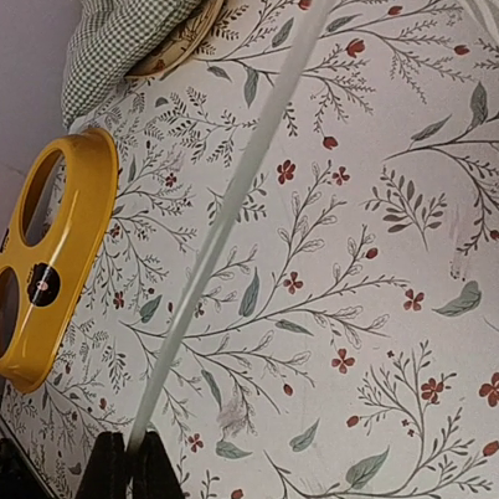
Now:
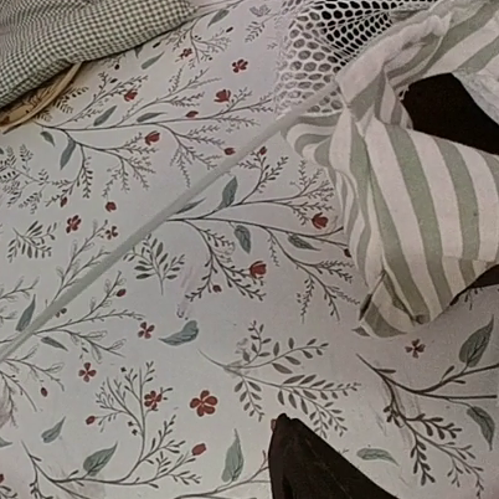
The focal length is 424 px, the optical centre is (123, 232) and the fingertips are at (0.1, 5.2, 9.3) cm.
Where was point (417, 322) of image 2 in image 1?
out of view
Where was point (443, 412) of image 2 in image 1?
out of view
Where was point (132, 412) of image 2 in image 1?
[406, 408]
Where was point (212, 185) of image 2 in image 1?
[455, 97]
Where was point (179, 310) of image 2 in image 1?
[453, 269]
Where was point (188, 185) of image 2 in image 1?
[423, 101]
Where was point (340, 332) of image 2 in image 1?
out of view
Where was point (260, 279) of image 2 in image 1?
out of view
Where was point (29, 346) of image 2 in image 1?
[260, 334]
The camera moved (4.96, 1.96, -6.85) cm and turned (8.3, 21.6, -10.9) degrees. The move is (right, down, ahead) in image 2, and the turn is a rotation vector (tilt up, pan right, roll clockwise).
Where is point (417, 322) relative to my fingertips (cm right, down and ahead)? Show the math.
Same point in image 1: out of view, so can't triangulate
Depth by eye ≈ 16.4 cm
Right of the camera ≈ 13.9 cm
Down from the camera ≈ 4.3 cm
From the fingertips = (right, down, depth) - fingertips = (13.9, 4.3, 16.4) - (0.1, 5.2, 9.3) = (13.8, -0.9, 7.1) cm
If I closed now, would that point be between the fingertips? no
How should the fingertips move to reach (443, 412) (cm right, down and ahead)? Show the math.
Same point in image 1: out of view, so can't triangulate
Depth by eye ≈ 17.0 cm
Right of the camera ≈ 17.4 cm
Down from the camera ≈ 9.8 cm
From the fingertips = (right, down, depth) - fingertips = (17.4, 9.8, 17.0) - (0.1, 5.2, 9.3) = (17.3, 4.6, 7.7) cm
If I closed now, would that point be between the fingertips? no
